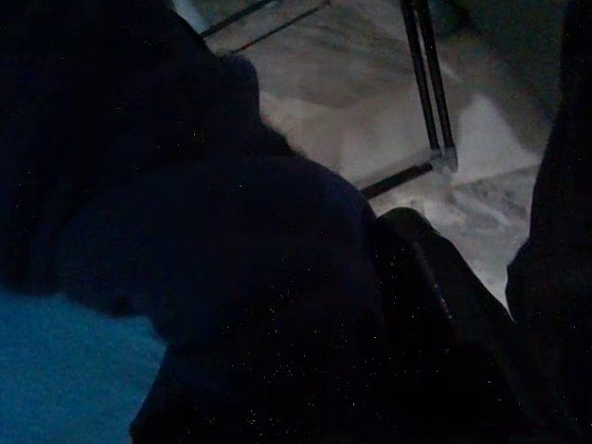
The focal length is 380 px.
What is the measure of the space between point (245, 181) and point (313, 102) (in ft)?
2.933

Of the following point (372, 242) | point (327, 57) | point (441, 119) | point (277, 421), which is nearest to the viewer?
point (277, 421)

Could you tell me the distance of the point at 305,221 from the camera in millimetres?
67

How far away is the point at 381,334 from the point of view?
6.4 cm

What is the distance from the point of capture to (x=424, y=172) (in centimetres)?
78.4

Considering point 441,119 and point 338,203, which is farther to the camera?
point 441,119

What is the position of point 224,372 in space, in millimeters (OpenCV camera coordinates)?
(-11, 22, 58)

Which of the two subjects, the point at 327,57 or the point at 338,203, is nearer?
the point at 338,203

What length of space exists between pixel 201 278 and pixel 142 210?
0.016 m

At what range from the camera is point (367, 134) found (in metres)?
0.846

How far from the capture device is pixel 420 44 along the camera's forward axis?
23.98 inches

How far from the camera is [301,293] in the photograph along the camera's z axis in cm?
6.1

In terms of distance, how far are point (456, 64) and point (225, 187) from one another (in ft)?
3.069

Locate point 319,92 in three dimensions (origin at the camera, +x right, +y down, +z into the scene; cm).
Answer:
(5.7, -31.2, 92.1)

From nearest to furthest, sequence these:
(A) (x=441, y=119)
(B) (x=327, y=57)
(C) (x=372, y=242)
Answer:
(C) (x=372, y=242)
(A) (x=441, y=119)
(B) (x=327, y=57)

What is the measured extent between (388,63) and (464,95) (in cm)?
19.3

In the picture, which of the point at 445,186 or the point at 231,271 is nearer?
the point at 231,271

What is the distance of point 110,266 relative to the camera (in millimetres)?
65

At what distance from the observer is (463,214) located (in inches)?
29.09

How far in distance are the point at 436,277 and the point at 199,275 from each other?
0.038 metres

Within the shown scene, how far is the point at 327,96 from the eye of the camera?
91.1 centimetres

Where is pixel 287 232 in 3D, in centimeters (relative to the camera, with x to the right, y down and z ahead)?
(-0.1, 0.2, 6.5)

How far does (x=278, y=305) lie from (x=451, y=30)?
1.004m
